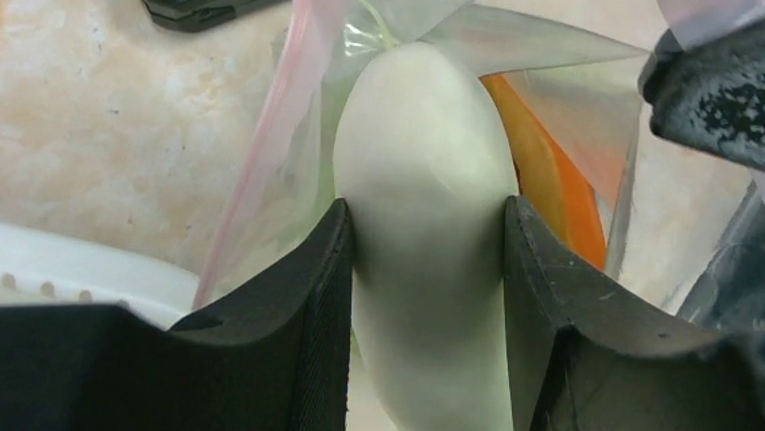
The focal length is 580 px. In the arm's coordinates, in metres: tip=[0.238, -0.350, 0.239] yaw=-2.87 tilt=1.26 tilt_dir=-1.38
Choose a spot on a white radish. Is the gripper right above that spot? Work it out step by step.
White radish: at (423, 160)
Going straight down, the gripper lands at: (435, 210)
Gap right in the picture ≈ -0.008 m
Gap up in the picture ≈ 0.005 m
Picture right, in the arm's axes = (cos(yaw), sin(yaw)) = (cos(-2.87), sin(-2.87)) = (-0.963, -0.268)
Picture up, in the arm's axes = (-sin(yaw), cos(yaw)) = (0.268, -0.963)
Move = gap right × picture right + gap up × picture up = -0.008 × (-0.963, -0.268) + 0.005 × (0.268, -0.963) = (0.009, -0.003) m
Goal = tip + move = (0.238, -0.350) + (0.009, -0.003) = (0.247, -0.353) m
Distance to move = √(0.009² + (-0.003)²) = 0.009 m
Lined up (within 0.02 m)? 0.009 < 0.02, so yes
